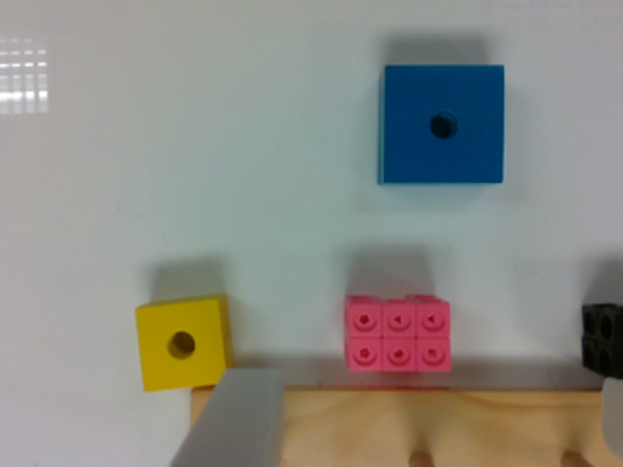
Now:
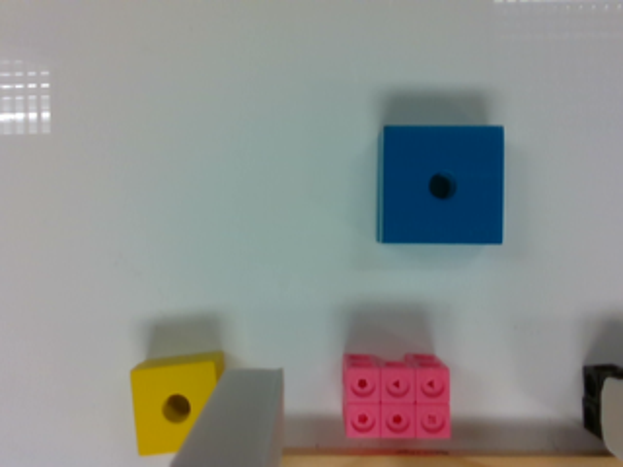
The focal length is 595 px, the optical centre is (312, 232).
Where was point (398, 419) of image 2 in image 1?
[399, 353]
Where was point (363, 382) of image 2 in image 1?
[364, 318]
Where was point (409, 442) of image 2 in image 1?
[410, 380]
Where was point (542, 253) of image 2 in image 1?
[541, 195]
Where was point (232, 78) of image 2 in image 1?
[234, 21]
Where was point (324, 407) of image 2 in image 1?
[326, 347]
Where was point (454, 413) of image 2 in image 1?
[454, 350]
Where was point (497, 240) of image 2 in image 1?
[498, 179]
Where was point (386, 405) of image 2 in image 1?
[387, 339]
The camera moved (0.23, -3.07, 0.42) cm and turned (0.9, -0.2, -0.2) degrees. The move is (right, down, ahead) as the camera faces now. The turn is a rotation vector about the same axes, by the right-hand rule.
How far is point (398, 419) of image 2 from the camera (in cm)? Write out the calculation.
In image 1: (399, 353)
Lens distortion: small
Without the rotation = (399, 353) rotated by (-0.9, 0.2, 0.2) degrees = (401, 363)
Parallax in y = 363 - 419 = -56 px
Pixels from centre = 363 - 232 = 131 px
Depth = (focal length * move down - pixels from centre * move ahead) / parallax = (595 * (-3.07) - 131 * 0.42) / (-56) = (-1826.65 - 55.02) / (-56) = -1881.67 / (-56) = 33.6 cm
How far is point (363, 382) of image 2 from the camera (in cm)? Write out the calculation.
In image 1: (364, 318)
Lens distortion: small
Without the rotation = (364, 318) rotated by (-0.9, 0.2, 0.2) degrees = (366, 328)
Parallax in y = 328 - 382 = -54 px
Pixels from centre = 328 - 232 = 96 px
Depth = (focal length * move down - pixels from centre * move ahead) / parallax = (595 * (-3.07) - 96 * 0.42) / (-54) = (-1826.65 - 40.32) / (-54) = -1866.97 / (-54) = 34.6 cm
